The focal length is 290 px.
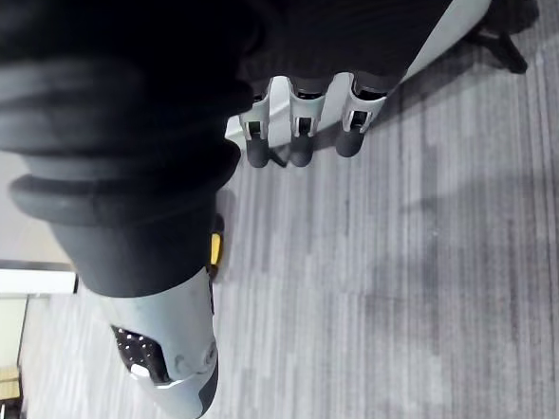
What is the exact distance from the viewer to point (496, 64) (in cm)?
56.4

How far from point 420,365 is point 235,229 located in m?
0.749

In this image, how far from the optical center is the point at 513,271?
47.8cm

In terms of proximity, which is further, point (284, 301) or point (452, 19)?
point (284, 301)

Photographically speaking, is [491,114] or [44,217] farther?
[491,114]

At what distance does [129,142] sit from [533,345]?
2.002 feet

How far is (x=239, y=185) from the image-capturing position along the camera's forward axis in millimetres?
1154

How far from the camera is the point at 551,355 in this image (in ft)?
1.375

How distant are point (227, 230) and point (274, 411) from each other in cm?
64.5

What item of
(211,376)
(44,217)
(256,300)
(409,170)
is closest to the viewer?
(44,217)

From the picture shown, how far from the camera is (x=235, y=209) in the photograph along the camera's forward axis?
3.731 feet

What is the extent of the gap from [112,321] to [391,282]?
25.14 inches

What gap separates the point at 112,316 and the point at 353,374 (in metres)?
0.702

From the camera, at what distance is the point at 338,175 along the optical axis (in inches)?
31.04

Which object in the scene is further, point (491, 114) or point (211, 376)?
point (491, 114)

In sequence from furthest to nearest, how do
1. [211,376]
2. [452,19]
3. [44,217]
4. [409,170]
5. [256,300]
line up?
1. [256,300]
2. [409,170]
3. [452,19]
4. [211,376]
5. [44,217]

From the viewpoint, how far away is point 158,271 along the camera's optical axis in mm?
55

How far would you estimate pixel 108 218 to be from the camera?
4.6 cm

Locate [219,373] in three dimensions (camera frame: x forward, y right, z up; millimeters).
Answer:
(994, -216, -589)

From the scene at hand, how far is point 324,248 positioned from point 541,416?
0.491 meters

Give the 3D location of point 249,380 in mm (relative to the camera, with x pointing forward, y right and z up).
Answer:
(874, -96, -540)

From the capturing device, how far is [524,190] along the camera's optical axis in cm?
49.5

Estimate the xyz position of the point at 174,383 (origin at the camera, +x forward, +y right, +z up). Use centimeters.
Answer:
(7.0, -2.7, -4.5)
